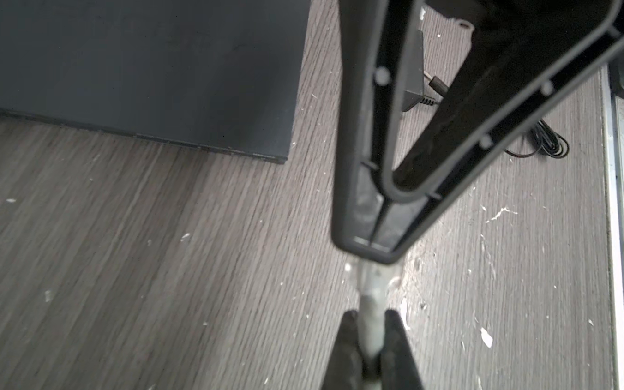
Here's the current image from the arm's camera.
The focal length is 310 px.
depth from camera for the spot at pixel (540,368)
19.9 centimeters
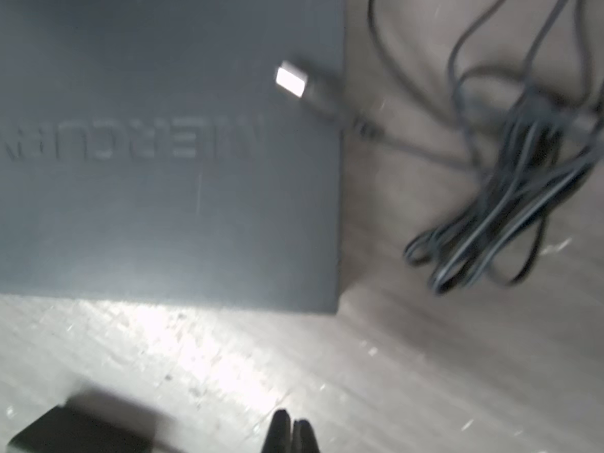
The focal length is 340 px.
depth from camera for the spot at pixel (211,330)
14.4 centimeters
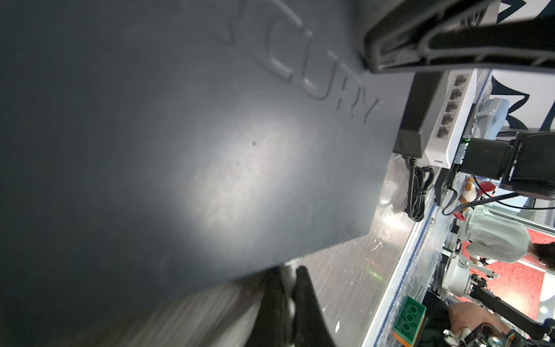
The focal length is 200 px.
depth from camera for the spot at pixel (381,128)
8.3 centimeters
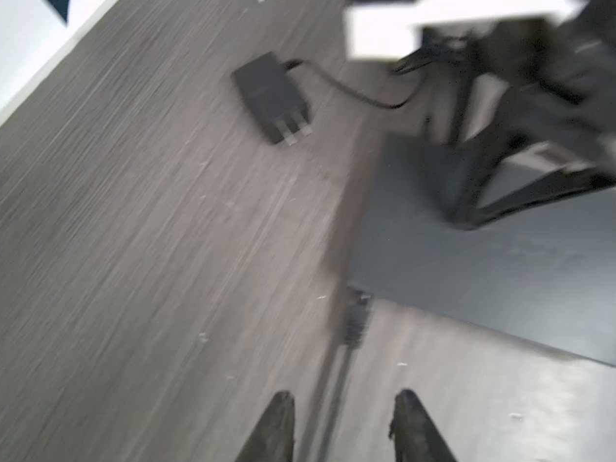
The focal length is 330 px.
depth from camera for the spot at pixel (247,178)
24.4 centimeters
